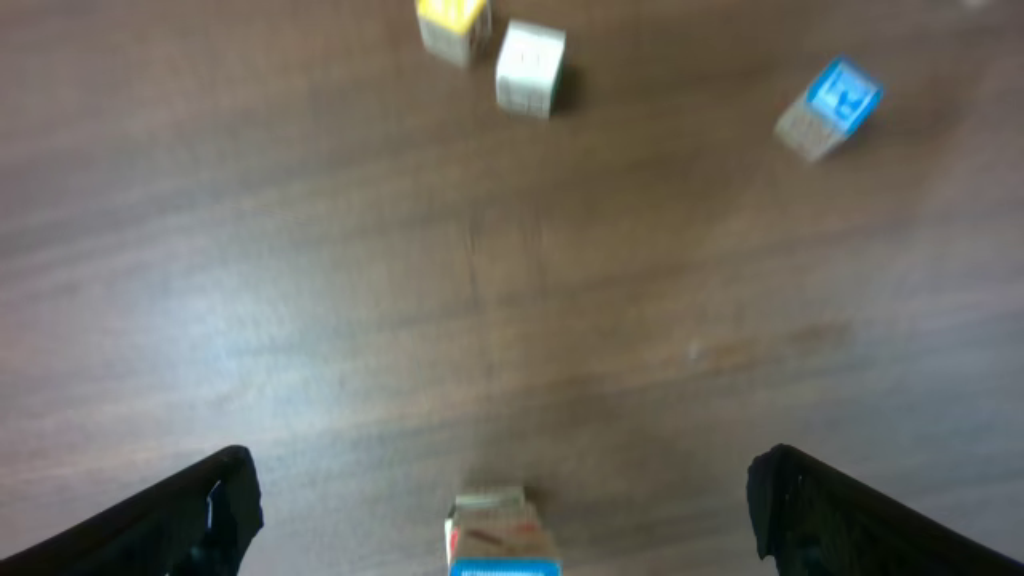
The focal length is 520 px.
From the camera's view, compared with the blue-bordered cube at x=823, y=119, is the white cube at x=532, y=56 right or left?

left

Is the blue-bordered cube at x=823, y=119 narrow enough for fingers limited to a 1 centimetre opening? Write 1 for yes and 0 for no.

0

